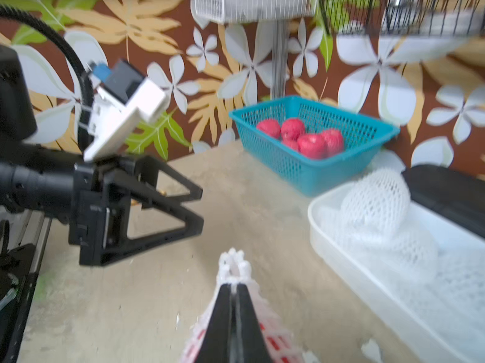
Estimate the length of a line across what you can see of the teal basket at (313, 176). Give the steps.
True size ≈ 32.9 cm
Edge pixels: (237, 127), (367, 164)
Size in pixels = √((367 − 237)² + (164 − 127)²) = 135 px
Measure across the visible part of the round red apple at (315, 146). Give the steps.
True size ≈ 6.4 cm
Edge pixels: (298, 146), (326, 146)
Size in pixels = 326 − 298 = 28 px
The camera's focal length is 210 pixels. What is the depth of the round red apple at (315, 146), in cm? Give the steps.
Depth = focal length × true size ÷ size in pixels = 210 × 6.4 ÷ 28 = 48.0 cm
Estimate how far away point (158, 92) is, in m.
0.183
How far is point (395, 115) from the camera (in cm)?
46.6
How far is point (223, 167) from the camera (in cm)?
57.1
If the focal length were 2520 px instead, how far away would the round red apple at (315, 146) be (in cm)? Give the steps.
Depth = focal length × true size ÷ size in pixels = 2520 × 6.4 ÷ 28 = 576.0 cm
